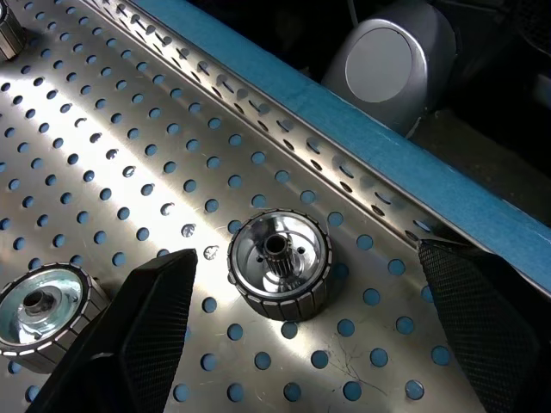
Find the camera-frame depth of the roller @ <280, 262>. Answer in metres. 0.116 metres
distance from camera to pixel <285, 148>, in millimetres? 170 millimetres
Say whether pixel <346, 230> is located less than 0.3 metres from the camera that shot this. yes
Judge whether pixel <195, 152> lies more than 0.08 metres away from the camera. yes
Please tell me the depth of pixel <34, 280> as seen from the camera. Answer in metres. 0.140 metres
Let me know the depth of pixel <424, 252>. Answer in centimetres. 11.2 centimetres
